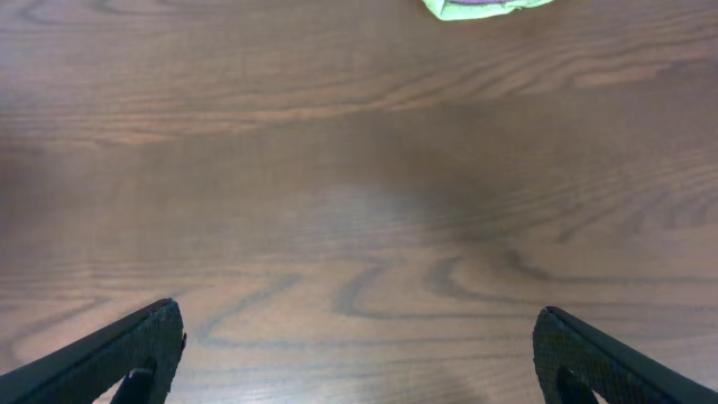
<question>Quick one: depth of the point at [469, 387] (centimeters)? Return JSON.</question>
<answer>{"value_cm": 31.4}</answer>
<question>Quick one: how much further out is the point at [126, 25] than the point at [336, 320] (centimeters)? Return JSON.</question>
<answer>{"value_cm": 15.9}</answer>
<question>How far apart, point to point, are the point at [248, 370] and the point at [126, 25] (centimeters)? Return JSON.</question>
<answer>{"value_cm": 48.6}</answer>
